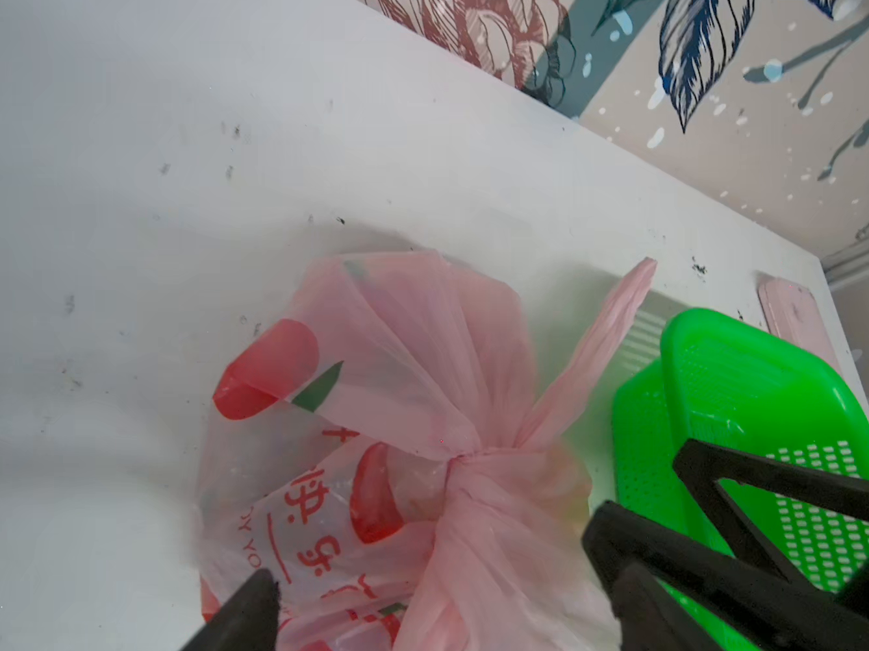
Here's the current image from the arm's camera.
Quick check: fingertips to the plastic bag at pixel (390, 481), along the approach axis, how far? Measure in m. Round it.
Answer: About 0.07 metres.
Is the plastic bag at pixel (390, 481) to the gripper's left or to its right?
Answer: Left.
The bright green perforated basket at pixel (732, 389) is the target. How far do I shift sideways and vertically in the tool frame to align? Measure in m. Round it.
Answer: 0.29 metres to the right, 0.15 metres down.
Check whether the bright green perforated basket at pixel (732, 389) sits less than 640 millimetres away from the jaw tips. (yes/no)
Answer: Yes.
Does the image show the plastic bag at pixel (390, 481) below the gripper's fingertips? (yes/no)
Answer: No.
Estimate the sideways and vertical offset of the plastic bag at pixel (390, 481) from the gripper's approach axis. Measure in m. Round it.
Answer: 0.02 metres to the left, 0.04 metres down.
